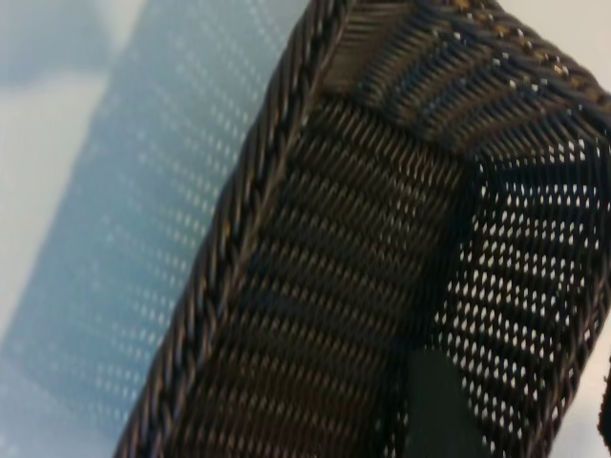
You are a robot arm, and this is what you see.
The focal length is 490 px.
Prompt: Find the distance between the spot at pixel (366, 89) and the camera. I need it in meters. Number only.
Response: 0.262

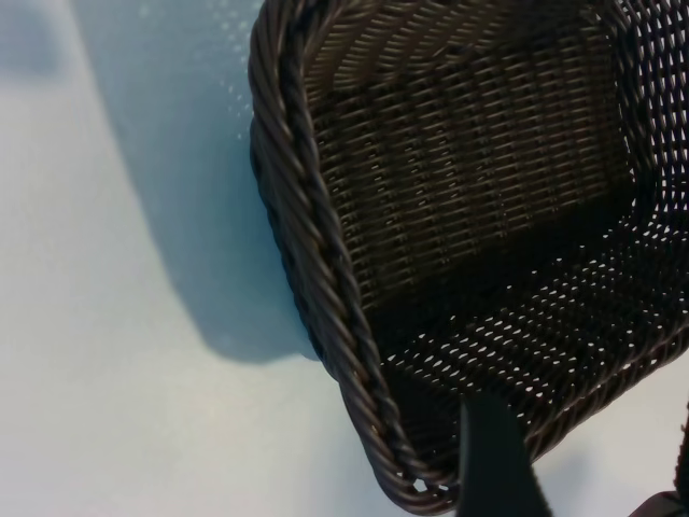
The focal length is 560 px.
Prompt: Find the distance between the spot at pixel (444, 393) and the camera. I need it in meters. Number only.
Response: 0.253

